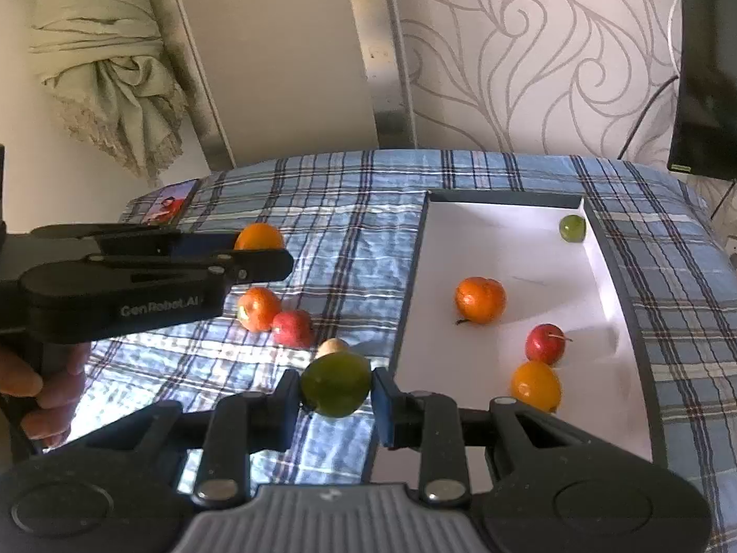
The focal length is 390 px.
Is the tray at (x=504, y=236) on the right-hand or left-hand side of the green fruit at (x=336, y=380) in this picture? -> right
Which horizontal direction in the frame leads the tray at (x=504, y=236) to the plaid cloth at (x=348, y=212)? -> left
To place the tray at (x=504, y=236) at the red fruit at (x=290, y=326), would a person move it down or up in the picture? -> down
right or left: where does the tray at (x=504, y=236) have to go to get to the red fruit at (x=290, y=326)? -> left
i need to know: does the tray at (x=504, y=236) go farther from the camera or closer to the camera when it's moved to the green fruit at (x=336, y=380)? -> closer
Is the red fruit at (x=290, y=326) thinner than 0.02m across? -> no
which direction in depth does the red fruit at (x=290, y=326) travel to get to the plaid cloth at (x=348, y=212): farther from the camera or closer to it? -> farther
